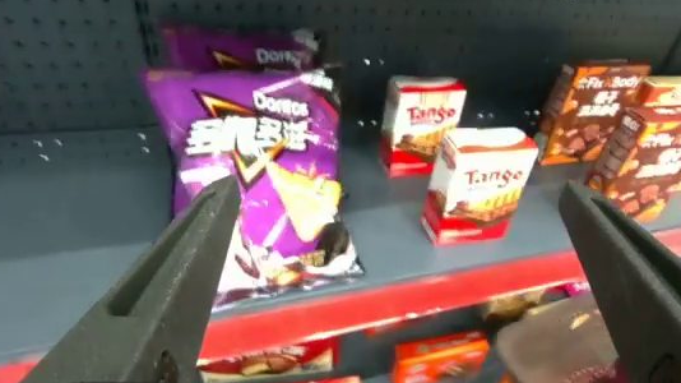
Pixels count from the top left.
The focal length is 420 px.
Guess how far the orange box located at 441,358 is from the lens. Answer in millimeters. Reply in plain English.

The orange box located at 441,358 sits 775 mm from the camera.

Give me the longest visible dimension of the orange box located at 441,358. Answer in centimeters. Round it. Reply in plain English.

The maximum extent of the orange box located at 441,358 is roughly 18 cm.

